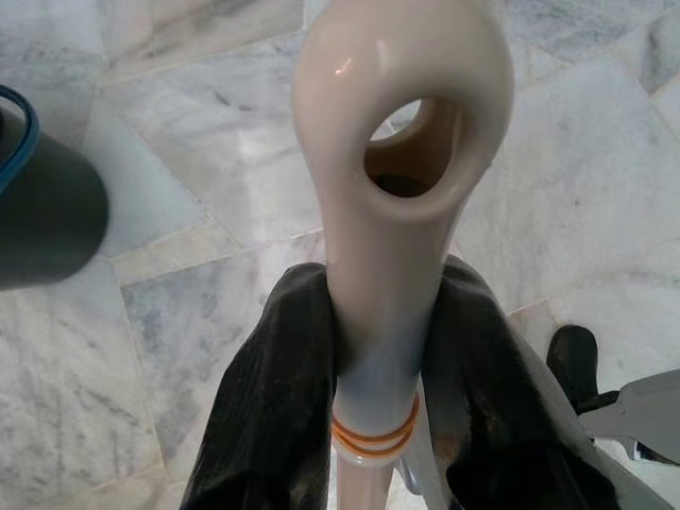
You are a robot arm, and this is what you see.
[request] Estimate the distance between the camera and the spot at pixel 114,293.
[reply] 68.6 centimetres
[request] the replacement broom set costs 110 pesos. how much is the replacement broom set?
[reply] it costs 110 pesos.
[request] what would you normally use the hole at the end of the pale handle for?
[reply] it's normally for hanging the thing up on a hook.
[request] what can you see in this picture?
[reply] there's a cream handle with a hole held between two black gripper fingers, a dark rounded container with a blue rim, a black and grey object on the right, and a stone floor.
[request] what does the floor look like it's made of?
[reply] it looks like pieces of grey and white marble or similar stone.
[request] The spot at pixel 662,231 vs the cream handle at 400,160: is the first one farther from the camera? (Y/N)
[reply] Y
